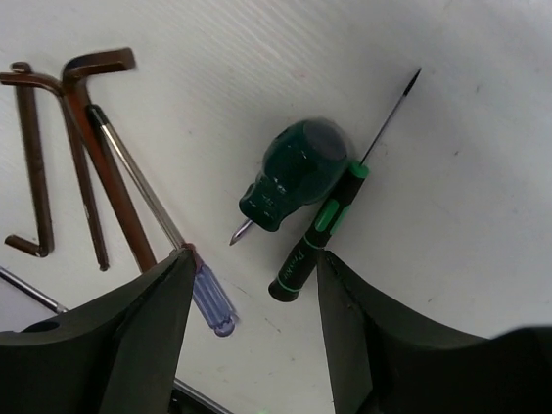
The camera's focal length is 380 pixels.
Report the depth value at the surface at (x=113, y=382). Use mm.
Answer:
72
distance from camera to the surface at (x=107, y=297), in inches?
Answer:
3.7
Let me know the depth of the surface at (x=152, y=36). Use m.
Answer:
0.181
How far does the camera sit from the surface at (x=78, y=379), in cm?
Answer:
6.0
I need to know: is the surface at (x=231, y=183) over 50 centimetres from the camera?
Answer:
No
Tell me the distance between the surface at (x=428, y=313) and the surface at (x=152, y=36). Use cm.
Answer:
21.2
